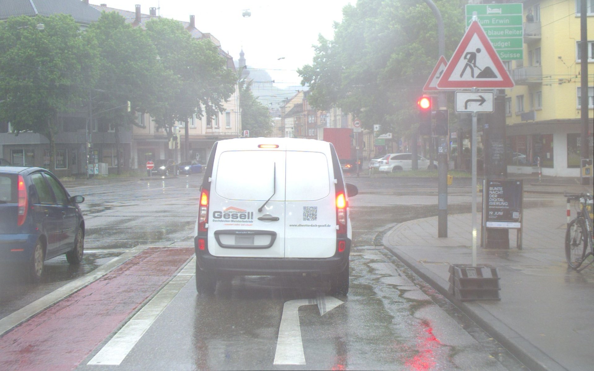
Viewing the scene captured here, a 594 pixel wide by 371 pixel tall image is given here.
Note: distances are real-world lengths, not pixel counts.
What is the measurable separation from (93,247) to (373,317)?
13.0 feet

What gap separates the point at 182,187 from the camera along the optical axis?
11358mm

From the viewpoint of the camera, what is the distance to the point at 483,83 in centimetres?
1116

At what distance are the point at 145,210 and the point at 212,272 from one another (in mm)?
972

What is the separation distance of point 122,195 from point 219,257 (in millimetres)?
1224

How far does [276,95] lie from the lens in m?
11.4

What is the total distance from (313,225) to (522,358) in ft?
11.8

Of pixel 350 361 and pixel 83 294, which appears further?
pixel 83 294

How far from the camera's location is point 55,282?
1297cm

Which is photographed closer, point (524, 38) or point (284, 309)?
point (284, 309)

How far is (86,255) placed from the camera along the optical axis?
1562cm

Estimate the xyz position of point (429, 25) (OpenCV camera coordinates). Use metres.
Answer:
(2.44, -2.81, 19.20)

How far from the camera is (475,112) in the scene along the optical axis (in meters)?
11.2

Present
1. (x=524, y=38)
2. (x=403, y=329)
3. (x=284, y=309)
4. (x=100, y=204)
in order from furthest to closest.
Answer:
1. (x=524, y=38)
2. (x=100, y=204)
3. (x=284, y=309)
4. (x=403, y=329)

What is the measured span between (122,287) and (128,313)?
2.29m

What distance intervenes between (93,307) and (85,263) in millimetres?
2053

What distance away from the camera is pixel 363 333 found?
378 inches

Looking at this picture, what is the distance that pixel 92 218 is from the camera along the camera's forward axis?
13173 millimetres

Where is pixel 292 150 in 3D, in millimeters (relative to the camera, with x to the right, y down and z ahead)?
(-30, -337, 11463)

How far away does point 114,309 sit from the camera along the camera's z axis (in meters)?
11.2

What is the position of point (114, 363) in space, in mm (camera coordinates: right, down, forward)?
(-1396, 1391, 8178)

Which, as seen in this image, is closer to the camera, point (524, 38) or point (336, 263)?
point (336, 263)

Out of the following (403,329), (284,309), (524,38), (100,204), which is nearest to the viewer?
(403,329)
